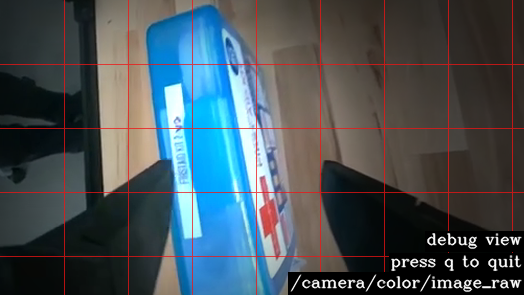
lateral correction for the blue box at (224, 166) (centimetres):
0.9 left
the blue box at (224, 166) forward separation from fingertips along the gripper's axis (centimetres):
4.4
